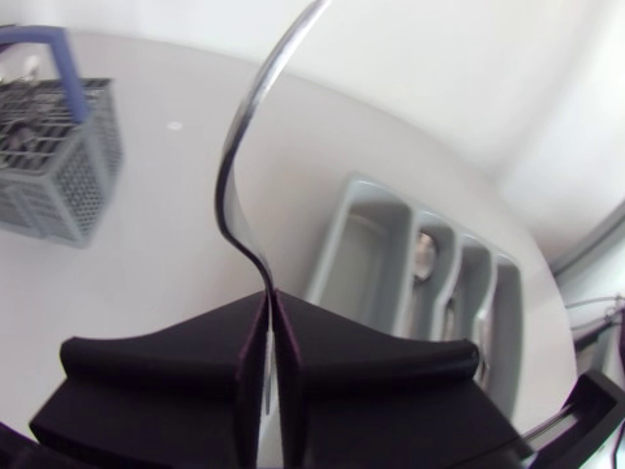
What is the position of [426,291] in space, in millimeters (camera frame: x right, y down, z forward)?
(138, 68, 335)

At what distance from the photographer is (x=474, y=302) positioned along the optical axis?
326 millimetres

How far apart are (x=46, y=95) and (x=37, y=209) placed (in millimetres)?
121

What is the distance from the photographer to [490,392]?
0.905 feet

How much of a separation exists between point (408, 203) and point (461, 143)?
1.236 feet

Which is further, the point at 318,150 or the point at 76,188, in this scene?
the point at 318,150

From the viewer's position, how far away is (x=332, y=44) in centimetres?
48.8

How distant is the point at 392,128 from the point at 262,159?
0.293 m

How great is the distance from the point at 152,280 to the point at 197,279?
0.045 meters

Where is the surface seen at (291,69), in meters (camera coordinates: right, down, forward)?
(-0.037, -0.342, 0.548)

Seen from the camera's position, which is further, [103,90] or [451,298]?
[451,298]

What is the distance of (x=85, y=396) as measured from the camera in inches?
1.46

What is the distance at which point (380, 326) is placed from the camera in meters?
0.271

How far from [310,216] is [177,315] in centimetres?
19.0

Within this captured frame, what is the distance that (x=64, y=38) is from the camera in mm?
121

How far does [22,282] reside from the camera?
7.68 inches

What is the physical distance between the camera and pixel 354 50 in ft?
1.599

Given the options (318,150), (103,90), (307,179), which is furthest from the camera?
(318,150)

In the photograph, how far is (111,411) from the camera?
0.120 feet

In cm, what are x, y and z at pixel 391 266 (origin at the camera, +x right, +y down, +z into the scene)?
(8.7, 3.5, 31.7)

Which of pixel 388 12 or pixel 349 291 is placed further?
pixel 388 12

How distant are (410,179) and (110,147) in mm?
433

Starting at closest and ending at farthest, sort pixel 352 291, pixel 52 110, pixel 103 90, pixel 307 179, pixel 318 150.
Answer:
pixel 52 110
pixel 103 90
pixel 352 291
pixel 307 179
pixel 318 150
